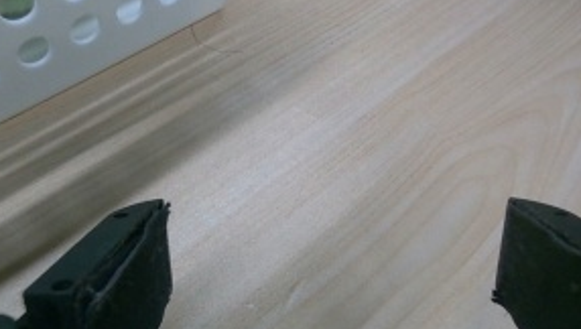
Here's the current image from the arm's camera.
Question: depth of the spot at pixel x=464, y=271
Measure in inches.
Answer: Approximately 5.3 inches.

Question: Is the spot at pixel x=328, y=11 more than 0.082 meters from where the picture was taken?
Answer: Yep

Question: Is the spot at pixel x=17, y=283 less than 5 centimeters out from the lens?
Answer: Nope

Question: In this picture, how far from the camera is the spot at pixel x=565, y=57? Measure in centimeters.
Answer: 20.9 centimeters or so.

